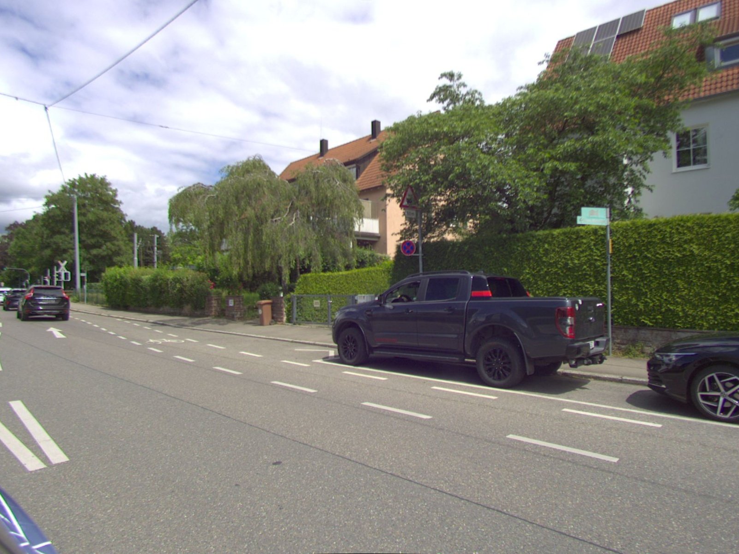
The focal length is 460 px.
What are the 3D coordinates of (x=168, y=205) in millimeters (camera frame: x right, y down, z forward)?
(-8343, -2876, 19120)

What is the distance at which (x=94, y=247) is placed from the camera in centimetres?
6790

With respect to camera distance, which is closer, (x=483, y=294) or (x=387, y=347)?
(x=483, y=294)

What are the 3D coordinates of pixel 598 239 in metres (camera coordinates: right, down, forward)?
(4.96, -0.79, 9.98)

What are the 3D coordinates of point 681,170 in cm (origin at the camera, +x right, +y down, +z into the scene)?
(1085, -360, 1601)

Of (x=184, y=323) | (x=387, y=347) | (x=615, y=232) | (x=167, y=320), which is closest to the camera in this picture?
(x=387, y=347)

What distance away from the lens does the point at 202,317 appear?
21751 millimetres

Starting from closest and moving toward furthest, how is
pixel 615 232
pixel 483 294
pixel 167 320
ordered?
1. pixel 483 294
2. pixel 615 232
3. pixel 167 320

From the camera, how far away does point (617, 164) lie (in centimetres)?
1179

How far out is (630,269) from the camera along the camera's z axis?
31.1ft

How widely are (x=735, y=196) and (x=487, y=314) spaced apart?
9.57 metres

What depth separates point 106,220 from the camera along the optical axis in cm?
6624

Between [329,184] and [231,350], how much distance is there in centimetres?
900

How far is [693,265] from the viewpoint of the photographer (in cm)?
876

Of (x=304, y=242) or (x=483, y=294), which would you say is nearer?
(x=483, y=294)

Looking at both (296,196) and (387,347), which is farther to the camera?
(296,196)

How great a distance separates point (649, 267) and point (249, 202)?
13.7 metres

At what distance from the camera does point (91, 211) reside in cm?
6579

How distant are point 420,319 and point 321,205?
13738mm

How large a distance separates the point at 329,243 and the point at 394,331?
11.8m

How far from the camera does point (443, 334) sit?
778 cm

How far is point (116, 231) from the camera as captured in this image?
6808 cm

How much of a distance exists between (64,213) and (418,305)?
234 ft
